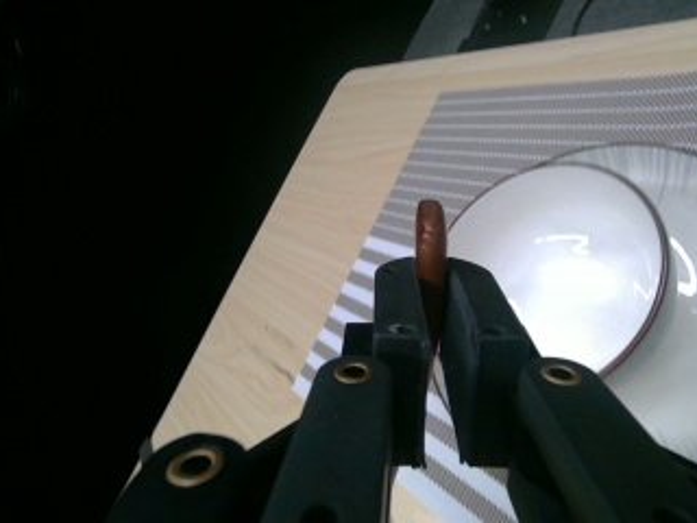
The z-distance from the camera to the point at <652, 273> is 17.3 cm.
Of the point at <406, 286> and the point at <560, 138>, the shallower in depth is the point at <406, 286>.
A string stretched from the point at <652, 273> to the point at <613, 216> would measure 3.9 cm.
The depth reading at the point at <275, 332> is 47.2 cm.
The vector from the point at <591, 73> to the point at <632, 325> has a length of 22.7 cm.
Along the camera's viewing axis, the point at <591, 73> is 32.1 cm out.
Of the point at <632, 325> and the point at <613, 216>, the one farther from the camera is the point at <613, 216>.
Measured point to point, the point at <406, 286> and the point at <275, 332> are 39.4 cm apart.
